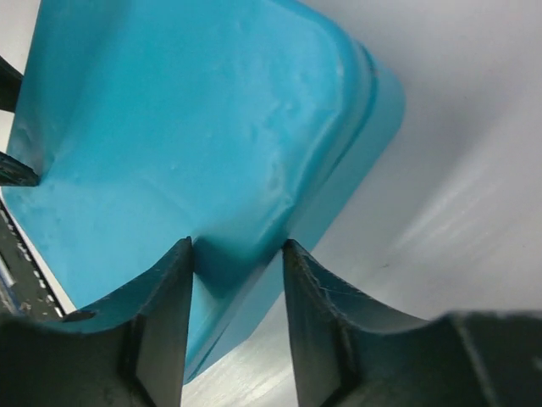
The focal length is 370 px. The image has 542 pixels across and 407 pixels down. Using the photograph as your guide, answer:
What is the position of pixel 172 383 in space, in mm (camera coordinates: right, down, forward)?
(-25, 46, 92)

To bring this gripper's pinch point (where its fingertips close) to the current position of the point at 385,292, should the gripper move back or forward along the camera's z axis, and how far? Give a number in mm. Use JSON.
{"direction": "forward", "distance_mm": 30}

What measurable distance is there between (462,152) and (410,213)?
0.03 meters

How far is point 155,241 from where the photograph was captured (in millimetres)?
158

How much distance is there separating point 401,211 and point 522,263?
4.9cm

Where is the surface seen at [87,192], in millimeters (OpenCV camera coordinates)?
(-95, -5, 182)

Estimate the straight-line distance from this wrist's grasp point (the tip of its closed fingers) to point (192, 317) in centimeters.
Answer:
3.6

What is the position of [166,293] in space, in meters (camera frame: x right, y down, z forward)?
(-0.026, 0.023, 0.090)

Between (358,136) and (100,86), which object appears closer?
(358,136)

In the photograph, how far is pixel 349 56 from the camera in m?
0.11

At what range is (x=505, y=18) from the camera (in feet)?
0.48

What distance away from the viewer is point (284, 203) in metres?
0.13

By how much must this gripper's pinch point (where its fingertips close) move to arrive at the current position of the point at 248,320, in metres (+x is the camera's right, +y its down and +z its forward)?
(0.002, 0.040, 0.030)

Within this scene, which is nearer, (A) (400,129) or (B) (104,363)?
(B) (104,363)

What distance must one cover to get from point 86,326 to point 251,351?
174 mm

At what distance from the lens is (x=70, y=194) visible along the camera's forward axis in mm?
190

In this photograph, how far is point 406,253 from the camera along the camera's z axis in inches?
6.77

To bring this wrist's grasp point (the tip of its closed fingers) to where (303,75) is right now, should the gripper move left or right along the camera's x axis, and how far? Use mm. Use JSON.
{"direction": "right", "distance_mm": 23}

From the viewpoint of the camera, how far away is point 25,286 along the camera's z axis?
0.35 meters

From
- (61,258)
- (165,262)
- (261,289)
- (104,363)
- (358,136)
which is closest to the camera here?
(104,363)

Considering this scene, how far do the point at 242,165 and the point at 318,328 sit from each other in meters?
0.07

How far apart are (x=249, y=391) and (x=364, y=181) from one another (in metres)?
0.15

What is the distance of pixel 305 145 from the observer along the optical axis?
0.12 m

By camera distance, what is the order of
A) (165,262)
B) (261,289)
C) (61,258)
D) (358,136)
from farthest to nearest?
1. (61,258)
2. (261,289)
3. (358,136)
4. (165,262)

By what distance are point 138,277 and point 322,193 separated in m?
0.07

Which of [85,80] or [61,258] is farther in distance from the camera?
[61,258]

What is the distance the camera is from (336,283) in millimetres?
98
